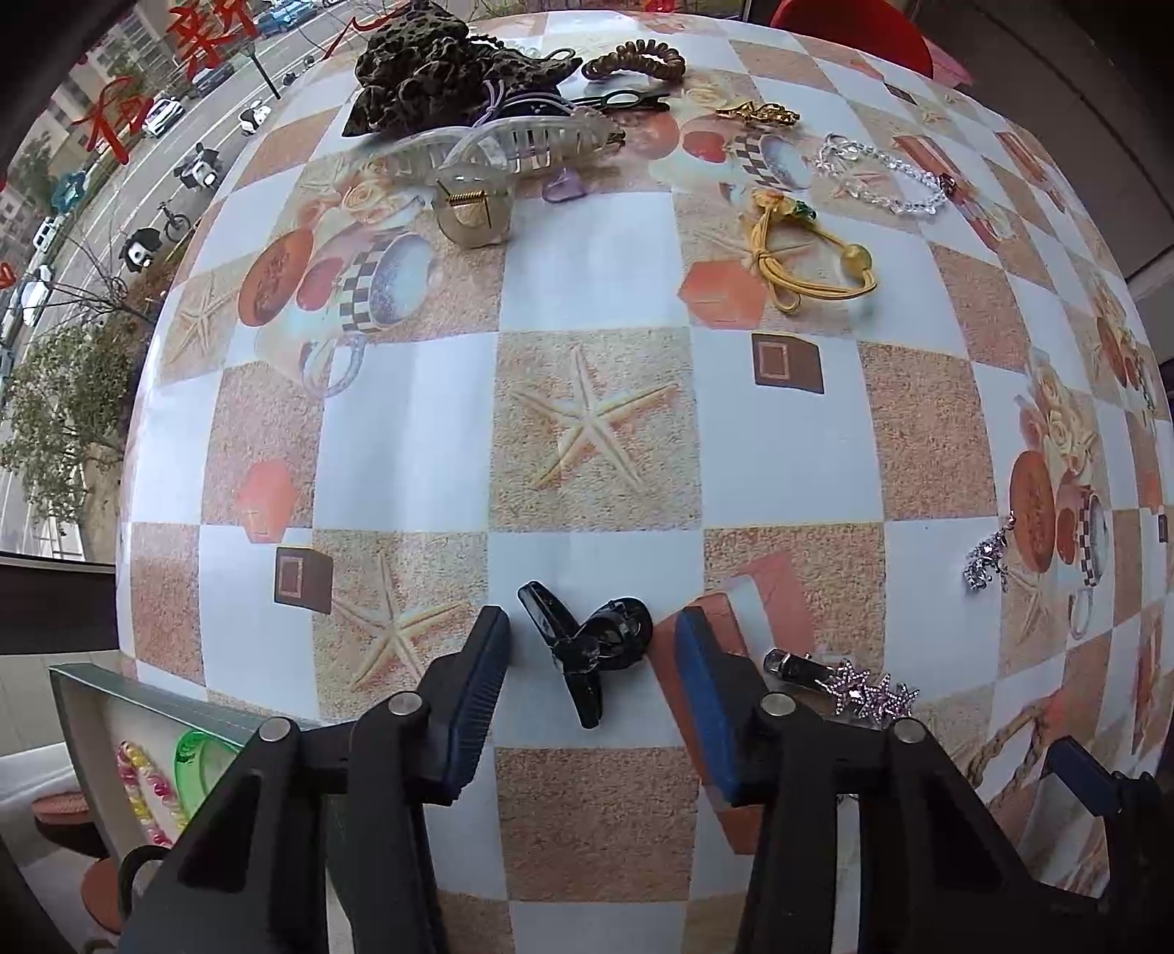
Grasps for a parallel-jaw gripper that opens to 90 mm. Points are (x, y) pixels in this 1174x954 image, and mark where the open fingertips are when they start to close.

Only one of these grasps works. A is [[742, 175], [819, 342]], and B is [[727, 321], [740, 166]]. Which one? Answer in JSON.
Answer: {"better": "A", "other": "slips"}

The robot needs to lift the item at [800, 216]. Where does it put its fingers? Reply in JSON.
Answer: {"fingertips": [[803, 195], [815, 326]]}

